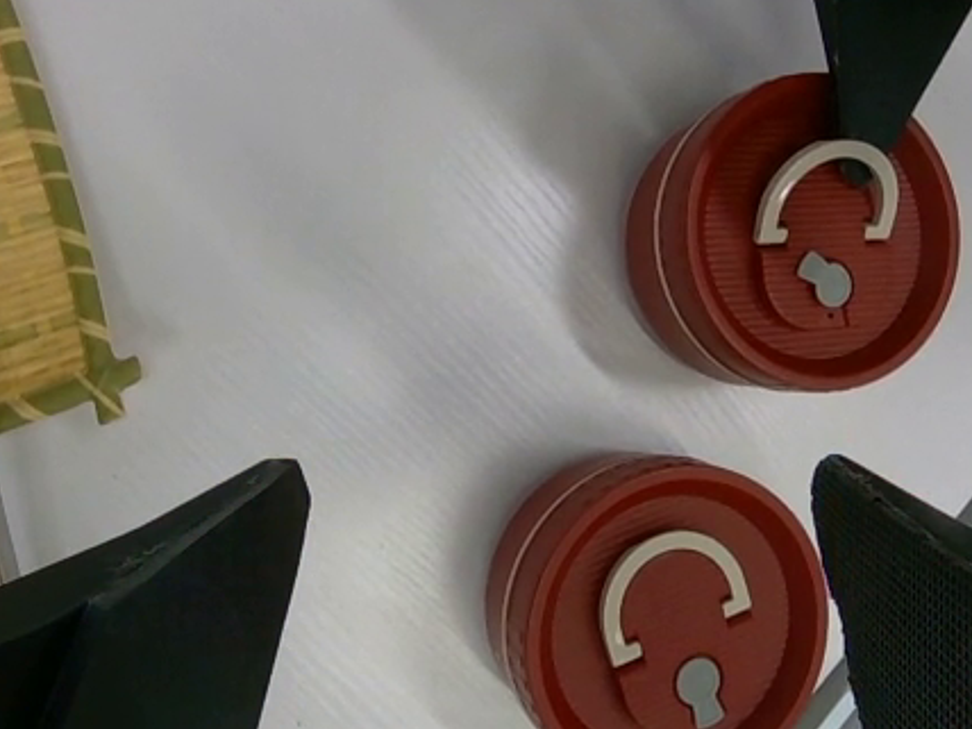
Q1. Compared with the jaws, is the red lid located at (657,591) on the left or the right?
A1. right

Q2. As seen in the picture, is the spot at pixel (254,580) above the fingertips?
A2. no

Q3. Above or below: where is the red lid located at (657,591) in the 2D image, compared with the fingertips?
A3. below

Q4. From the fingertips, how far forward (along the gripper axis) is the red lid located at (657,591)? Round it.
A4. 5 centimetres

